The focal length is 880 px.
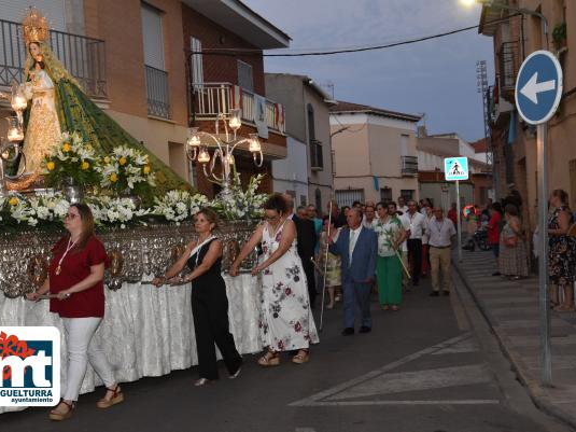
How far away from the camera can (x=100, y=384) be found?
8.17 m

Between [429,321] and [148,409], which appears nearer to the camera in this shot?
[148,409]

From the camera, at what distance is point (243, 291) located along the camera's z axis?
1009cm

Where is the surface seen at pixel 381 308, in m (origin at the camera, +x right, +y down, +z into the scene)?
(1.57, 1.55, 14.79)

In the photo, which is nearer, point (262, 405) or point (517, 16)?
point (262, 405)

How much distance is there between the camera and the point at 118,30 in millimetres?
18940

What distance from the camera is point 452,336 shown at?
11.1 m

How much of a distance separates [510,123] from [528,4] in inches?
232

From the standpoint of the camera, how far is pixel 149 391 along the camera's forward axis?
27.4 ft

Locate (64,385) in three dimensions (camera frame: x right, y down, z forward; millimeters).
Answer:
(-1917, 1447, 7528)

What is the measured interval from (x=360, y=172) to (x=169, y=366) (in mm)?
43762

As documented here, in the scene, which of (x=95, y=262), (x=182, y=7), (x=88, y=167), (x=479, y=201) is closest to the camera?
(x=95, y=262)

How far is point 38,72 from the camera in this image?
11054mm

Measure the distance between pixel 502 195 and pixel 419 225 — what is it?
2303 centimetres

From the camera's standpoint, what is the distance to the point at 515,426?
6506 mm

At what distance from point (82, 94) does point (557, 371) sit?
6808mm

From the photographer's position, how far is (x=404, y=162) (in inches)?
2205

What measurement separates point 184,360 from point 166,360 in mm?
279

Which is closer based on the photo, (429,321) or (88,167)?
(88,167)

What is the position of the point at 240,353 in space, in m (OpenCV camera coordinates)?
(-0.53, 1.55, 9.93)

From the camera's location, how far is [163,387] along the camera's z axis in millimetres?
8538

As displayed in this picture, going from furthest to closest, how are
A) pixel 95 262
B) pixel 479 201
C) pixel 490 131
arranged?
pixel 479 201
pixel 490 131
pixel 95 262

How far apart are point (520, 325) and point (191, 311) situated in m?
4.59
